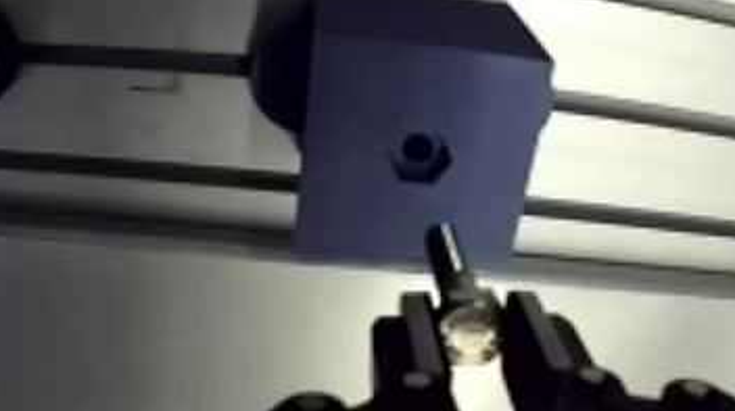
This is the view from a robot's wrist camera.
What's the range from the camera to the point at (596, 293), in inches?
It's roughly 14.0 inches from the lens.
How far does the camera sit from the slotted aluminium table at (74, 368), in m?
Approximately 0.369 meters.
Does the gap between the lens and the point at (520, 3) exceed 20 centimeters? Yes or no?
Yes
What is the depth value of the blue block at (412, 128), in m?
Roughly 0.250 meters.
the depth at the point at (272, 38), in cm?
It's 29.7 centimeters away.
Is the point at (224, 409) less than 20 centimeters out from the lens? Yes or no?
No
